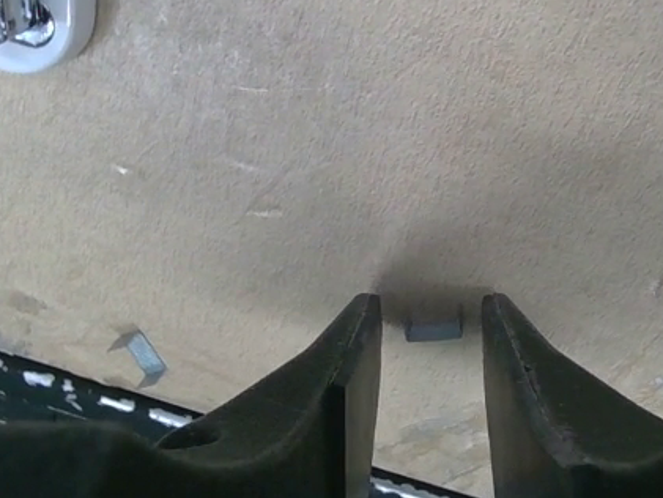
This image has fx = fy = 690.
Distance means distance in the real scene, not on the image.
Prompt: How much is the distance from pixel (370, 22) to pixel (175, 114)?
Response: Roughly 1.8 in.

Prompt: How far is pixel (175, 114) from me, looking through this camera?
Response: Roughly 5.7 in.

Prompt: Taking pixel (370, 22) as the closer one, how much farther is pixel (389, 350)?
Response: Roughly 1.4 in.

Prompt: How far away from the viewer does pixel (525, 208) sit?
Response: Roughly 5.3 in.

